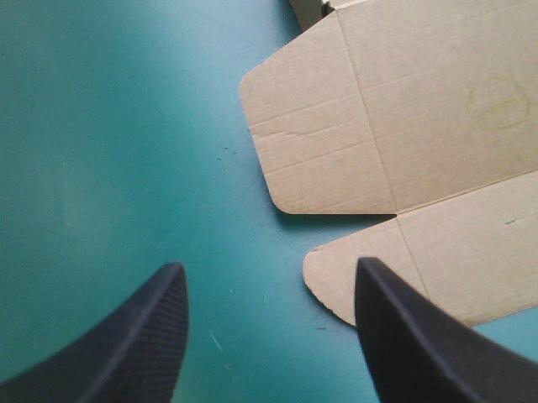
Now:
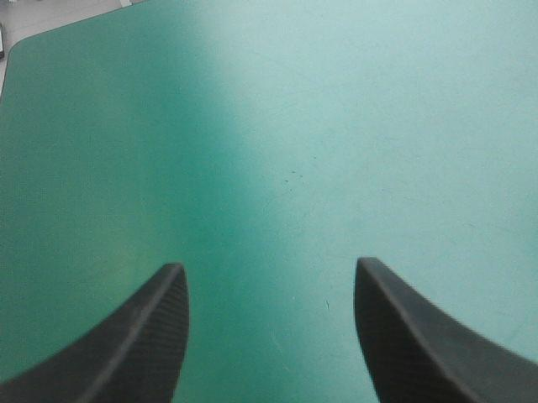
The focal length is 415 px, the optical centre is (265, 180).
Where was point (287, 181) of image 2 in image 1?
[219, 160]
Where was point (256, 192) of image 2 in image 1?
[187, 174]
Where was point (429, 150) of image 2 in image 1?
hidden
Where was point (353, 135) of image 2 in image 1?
hidden
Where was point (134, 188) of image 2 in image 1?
[47, 174]
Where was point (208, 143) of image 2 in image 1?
[129, 117]
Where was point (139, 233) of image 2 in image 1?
[58, 228]
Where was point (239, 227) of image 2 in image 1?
[169, 215]
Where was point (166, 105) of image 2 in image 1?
[76, 69]
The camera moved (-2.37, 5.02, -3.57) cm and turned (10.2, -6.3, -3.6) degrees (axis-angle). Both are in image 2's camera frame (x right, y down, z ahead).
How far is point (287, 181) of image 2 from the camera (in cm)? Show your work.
Same point in image 1: (219, 160)
Lens distortion: small
Corrected for the turn = (219, 160) rotated by (-10.2, 6.3, 3.6) degrees = (264, 233)
Parallax in y = 233 - 181 = 52 px
Pixels from centre = 233 - 180 = 53 px
Depth = (focal length * move down - pixels from centre * move ahead) / parallax = (415 * 5.02 - 53 * (-3.57)) / 52 = (2083.3 - (-189.21)) / 52 = 2272.51 / 52 = 43.7 cm
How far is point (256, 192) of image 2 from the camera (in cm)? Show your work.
Same point in image 1: (187, 174)
Lens distortion: small
Corrected for the turn = (187, 174) rotated by (-10.2, 6.3, 3.6) degrees = (231, 245)
Parallax in y = 245 - 192 = 53 px
Pixels from centre = 245 - 180 = 65 px
Depth = (focal length * move down - pixels from centre * move ahead) / parallax = (415 * 5.02 - 65 * (-3.57)) / 53 = (2083.3 - (-232.05)) / 53 = 2315.35 / 53 = 43.7 cm
